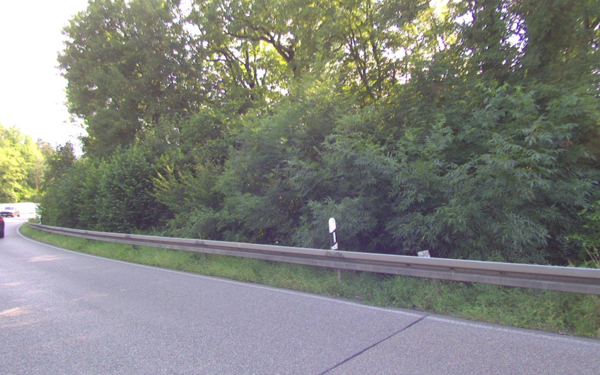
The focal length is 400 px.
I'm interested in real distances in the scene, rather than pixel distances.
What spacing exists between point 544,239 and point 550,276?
177 cm

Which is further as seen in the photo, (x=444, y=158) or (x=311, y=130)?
(x=311, y=130)

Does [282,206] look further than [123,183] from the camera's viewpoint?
No

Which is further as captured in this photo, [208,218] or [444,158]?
[208,218]

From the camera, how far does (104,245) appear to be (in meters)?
14.1

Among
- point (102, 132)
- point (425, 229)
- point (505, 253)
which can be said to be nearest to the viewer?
point (505, 253)

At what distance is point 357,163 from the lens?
25.5ft

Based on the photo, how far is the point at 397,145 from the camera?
9382 mm

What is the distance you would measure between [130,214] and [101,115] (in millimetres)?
11066

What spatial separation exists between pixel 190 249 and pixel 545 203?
7.87m

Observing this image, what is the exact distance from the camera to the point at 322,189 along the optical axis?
31.1 ft

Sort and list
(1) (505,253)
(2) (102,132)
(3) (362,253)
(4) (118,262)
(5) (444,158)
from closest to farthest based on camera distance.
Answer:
(1) (505,253) → (3) (362,253) → (5) (444,158) → (4) (118,262) → (2) (102,132)

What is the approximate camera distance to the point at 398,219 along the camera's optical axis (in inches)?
287

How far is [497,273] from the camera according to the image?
5.47m

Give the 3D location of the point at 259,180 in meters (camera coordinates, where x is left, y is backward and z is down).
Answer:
(1.23, -11.89, -0.21)

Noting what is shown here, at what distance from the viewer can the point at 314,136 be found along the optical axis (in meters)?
10.6

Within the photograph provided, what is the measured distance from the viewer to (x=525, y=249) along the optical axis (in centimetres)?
616

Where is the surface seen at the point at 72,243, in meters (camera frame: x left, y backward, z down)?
(9.37, -15.89, 2.26)

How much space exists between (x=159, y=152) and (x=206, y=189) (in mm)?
4852

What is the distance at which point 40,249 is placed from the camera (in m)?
15.3

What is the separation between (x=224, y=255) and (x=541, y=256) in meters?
6.34

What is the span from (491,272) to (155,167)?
50.0ft

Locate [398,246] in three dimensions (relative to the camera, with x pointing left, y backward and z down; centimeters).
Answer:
(-191, -776, 112)
